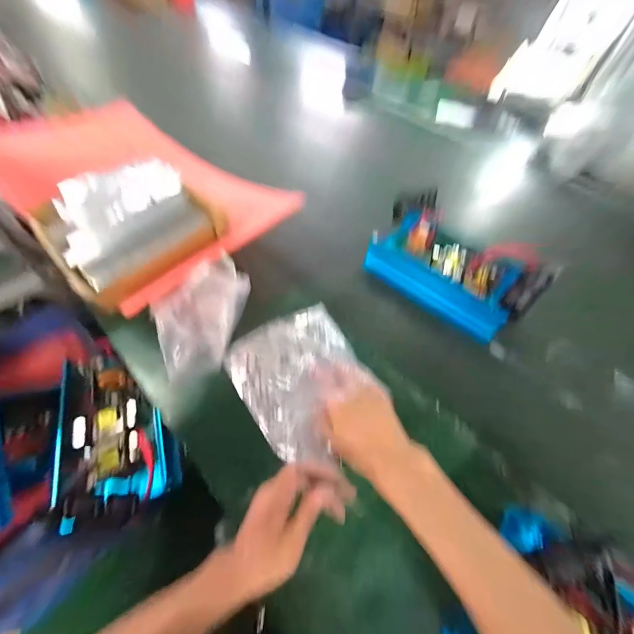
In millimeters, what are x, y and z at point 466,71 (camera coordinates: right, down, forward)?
(515, -846, 1019)

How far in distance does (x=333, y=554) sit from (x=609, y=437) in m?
0.51

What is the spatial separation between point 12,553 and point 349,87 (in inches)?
62.54

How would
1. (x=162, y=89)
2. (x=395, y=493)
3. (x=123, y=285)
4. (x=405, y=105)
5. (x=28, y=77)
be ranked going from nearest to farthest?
(x=395, y=493) → (x=123, y=285) → (x=28, y=77) → (x=405, y=105) → (x=162, y=89)

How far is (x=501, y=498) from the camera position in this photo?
35.4cm

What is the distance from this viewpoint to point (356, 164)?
1.43m

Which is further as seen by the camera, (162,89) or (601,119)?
(162,89)

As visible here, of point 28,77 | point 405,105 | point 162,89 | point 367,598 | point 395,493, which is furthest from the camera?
point 162,89

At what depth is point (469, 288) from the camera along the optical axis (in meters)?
0.52

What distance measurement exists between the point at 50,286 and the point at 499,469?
86.3cm

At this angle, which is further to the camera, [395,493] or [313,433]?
[313,433]

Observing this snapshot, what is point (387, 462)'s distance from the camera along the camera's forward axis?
0.28m

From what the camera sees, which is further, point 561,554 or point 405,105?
point 405,105

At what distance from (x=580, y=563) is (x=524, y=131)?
109.9 cm

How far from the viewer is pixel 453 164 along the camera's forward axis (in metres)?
1.14

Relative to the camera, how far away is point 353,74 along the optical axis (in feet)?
3.77

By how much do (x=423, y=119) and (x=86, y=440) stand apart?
1387 millimetres

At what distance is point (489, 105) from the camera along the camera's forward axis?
3.158ft

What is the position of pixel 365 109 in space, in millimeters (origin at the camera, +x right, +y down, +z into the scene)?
(200, -861, 1223)

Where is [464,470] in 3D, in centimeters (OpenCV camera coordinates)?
(19.1, 19.9, 38.3)

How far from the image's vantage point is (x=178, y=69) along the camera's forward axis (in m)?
1.98

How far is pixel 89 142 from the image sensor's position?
0.74m

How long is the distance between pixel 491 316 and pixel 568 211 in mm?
749
